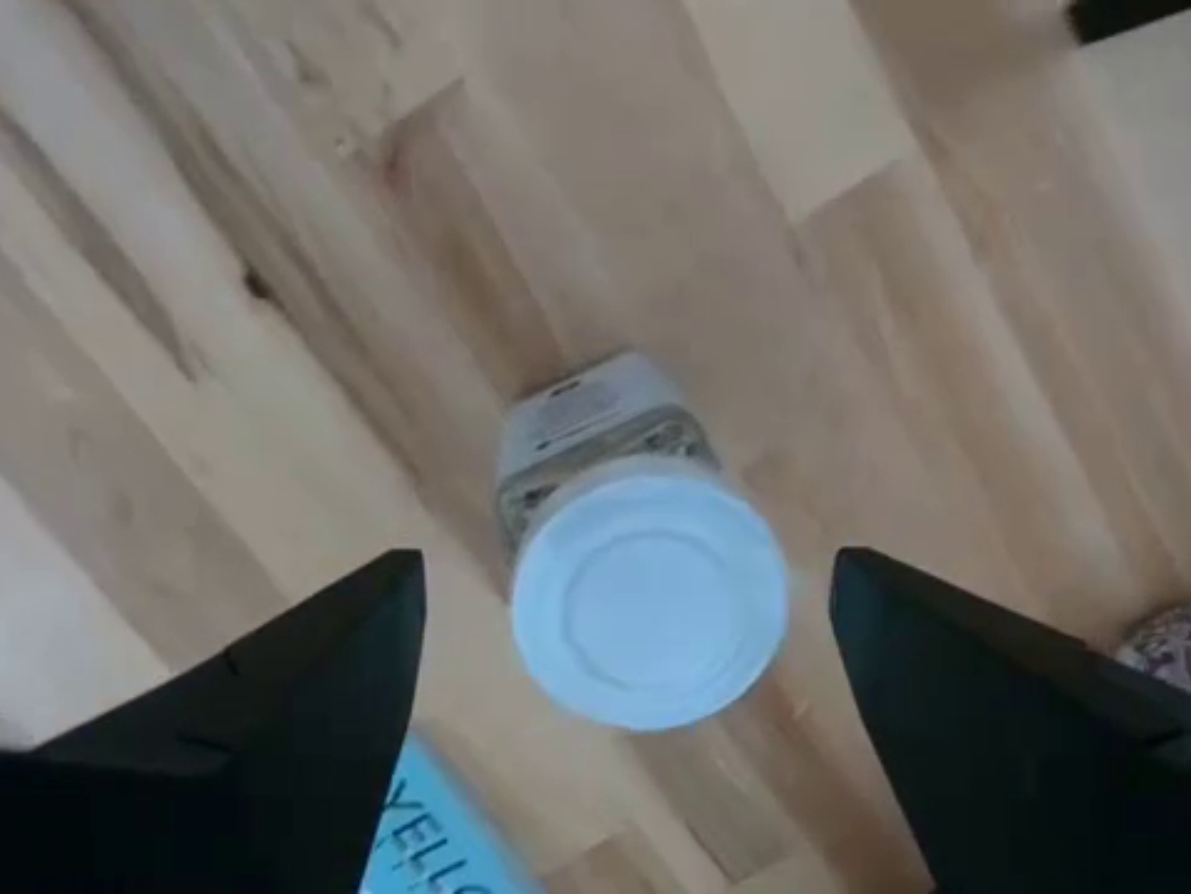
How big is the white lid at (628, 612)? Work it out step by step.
True size: about 4.4 cm
Endpoints: (550, 692), (741, 500)
Size in the image = sqrt((741 - 550)^2 + (692 - 500)^2) = 271 px
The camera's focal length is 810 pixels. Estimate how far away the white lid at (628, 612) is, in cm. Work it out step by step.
Distance from the camera = focal length * true size / size in the image = 810 * 4.4 / 271 = 13.2 cm
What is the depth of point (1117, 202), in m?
0.22
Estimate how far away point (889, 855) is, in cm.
27.8
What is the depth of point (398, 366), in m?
0.23
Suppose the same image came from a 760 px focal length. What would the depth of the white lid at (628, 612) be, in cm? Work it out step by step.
Distance from the camera = focal length * true size / size in the image = 760 * 4.4 / 271 = 12.3 cm
